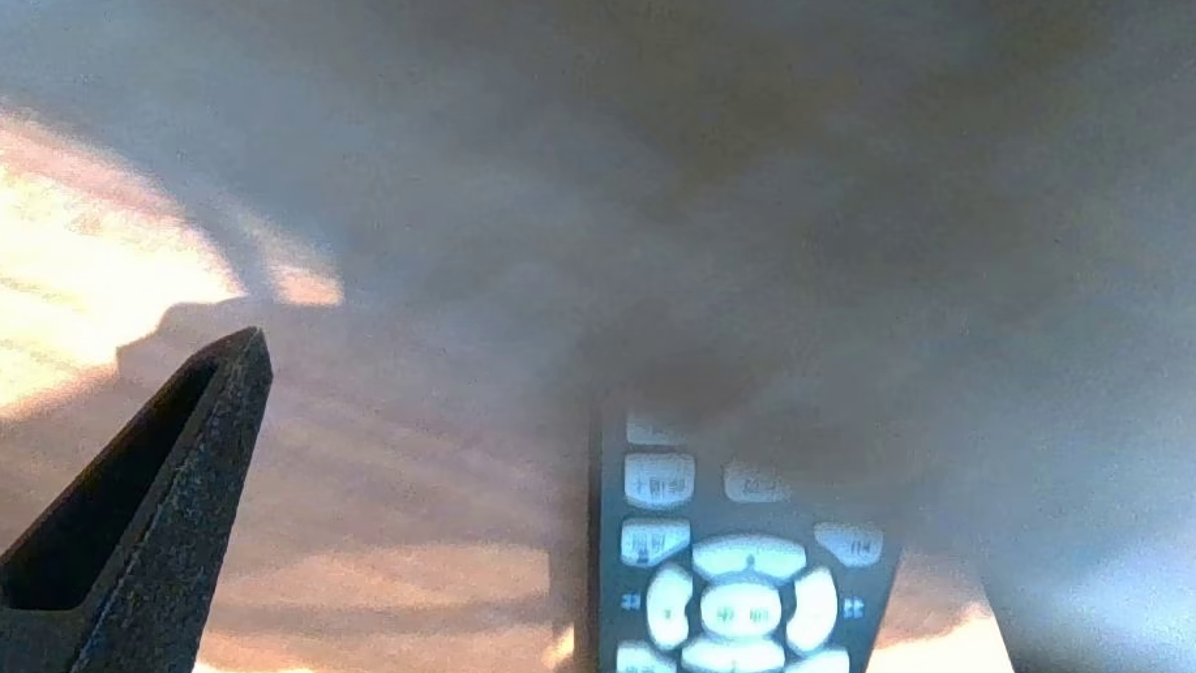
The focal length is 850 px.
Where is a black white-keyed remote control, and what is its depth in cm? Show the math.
Location: (742, 584)
Edge pixels: (591, 617), (875, 631)
Apparent size = sqrt((875 - 591)^2 + (631 - 617)^2) = 284 px
Real size ≈ 4.9 cm
Distance = focal length * real size / apparent size = 850 * 4.9 / 284 = 14.7 cm
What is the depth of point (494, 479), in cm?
14.9
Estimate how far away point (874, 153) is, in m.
0.12
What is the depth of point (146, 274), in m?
0.13
